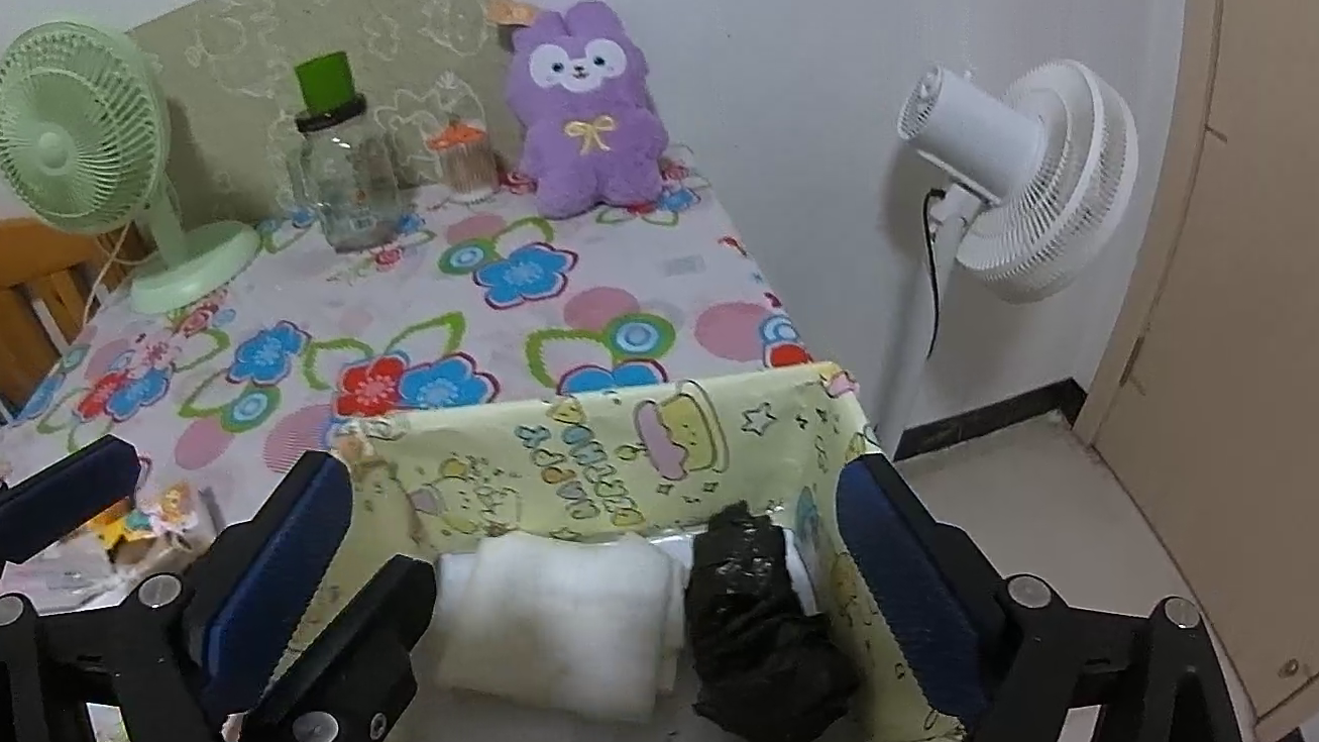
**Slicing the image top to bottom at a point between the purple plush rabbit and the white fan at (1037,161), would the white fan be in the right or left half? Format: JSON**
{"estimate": "right"}

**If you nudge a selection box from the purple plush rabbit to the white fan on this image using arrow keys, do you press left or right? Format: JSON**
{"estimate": "right"}

